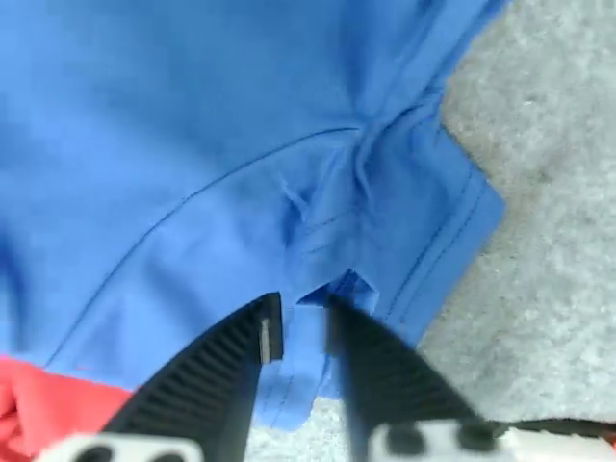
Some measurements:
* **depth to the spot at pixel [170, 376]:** 9.4 centimeters
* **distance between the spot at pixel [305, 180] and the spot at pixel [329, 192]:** 0.9 centimeters
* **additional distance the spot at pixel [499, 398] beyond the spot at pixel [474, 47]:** 5.7 centimeters
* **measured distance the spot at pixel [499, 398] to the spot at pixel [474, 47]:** 15.0 centimeters
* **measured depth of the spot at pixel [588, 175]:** 15.8 centimeters
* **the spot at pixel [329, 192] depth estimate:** 13.7 centimeters
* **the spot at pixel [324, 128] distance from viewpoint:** 13.3 centimeters
